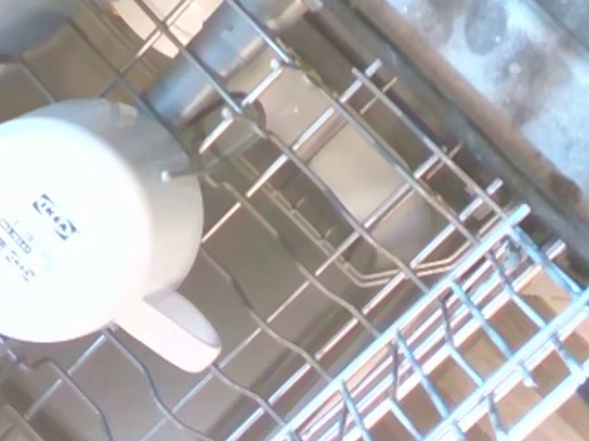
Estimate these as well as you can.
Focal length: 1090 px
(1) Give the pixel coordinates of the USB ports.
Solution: USB ports not visible
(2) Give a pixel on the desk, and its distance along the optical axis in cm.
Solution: not in the image
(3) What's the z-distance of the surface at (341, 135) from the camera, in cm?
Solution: 51.5
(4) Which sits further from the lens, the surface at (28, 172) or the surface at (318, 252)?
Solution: surface at (318, 252)
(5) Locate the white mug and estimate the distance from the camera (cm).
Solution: (68, 225), 42.4cm
